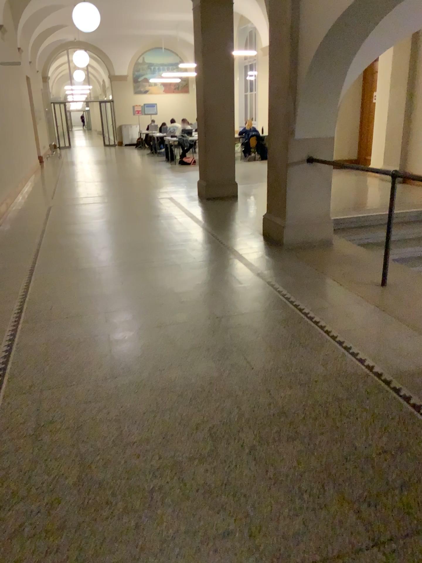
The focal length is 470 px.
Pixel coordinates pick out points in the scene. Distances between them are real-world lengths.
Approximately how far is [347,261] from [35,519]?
11.7 ft

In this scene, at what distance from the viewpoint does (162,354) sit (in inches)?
116

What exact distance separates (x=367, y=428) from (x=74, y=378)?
5.32ft

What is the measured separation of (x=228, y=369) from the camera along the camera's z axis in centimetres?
275

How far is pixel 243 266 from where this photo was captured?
450 cm

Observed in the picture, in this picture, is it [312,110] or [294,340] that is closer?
[294,340]

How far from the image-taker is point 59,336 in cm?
322

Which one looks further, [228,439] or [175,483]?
[228,439]

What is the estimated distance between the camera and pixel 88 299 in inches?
151

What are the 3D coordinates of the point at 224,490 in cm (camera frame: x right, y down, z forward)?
(6, 86, 187)

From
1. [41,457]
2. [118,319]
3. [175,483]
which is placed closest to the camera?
[175,483]

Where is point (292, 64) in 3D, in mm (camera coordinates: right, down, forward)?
(813, -2088, 4598)

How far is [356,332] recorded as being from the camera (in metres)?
3.12

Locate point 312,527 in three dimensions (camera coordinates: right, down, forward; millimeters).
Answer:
(370, 915, 1688)

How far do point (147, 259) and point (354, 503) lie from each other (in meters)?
3.37

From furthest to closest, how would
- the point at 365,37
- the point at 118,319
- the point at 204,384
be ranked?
1. the point at 365,37
2. the point at 118,319
3. the point at 204,384

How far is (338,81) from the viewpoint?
4496 mm

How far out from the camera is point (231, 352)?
295 cm

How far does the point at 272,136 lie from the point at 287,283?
5.84ft

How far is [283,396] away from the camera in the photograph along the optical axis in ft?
8.11

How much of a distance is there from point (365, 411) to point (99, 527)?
135 cm

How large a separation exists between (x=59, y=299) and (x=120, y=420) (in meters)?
1.81

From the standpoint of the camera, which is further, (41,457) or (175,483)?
(41,457)
